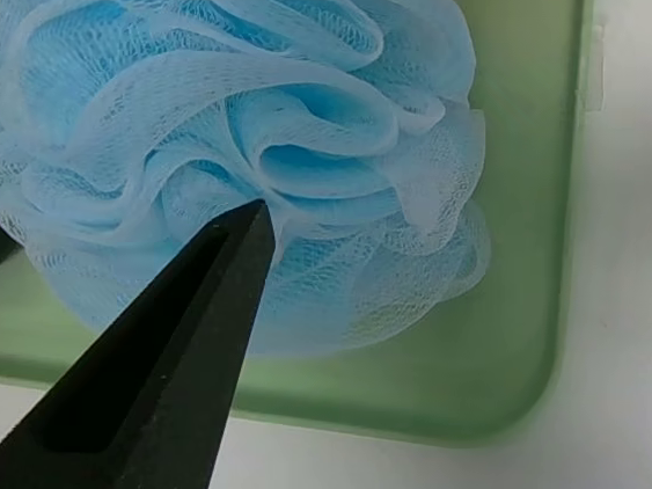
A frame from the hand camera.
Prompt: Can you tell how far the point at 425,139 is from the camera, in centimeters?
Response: 18.1 cm

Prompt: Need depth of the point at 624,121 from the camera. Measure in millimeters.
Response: 226 mm

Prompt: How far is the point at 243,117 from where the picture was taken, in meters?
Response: 0.163 m

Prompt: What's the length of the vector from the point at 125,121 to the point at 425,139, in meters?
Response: 0.065 m

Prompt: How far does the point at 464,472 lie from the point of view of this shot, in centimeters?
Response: 24.3 cm

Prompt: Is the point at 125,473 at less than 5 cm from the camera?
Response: Nope

